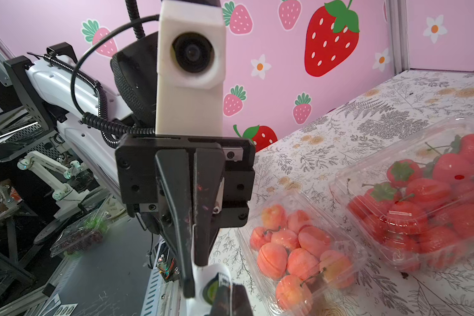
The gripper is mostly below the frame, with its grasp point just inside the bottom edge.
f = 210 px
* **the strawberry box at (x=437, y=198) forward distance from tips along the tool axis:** 154 millimetres
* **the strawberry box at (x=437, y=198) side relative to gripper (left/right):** Right
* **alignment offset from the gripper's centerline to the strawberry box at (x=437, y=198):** 245 millimetres right, then 42 millimetres down
